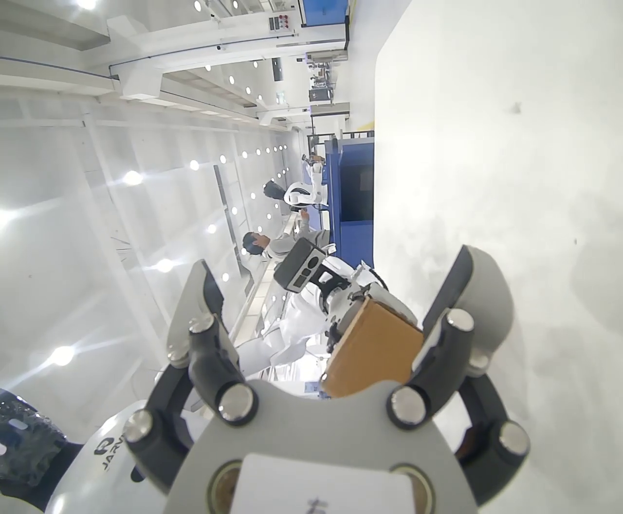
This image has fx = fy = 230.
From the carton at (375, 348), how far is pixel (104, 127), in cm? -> I'd say 510.4 centimeters.
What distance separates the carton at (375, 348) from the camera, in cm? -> 19.1 centimeters or so.
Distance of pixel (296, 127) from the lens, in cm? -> Estimated at 638.4 centimeters.
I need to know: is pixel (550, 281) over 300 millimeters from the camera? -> Nope.
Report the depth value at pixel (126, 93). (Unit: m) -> 3.504 meters.
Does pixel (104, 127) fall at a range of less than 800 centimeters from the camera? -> Yep.
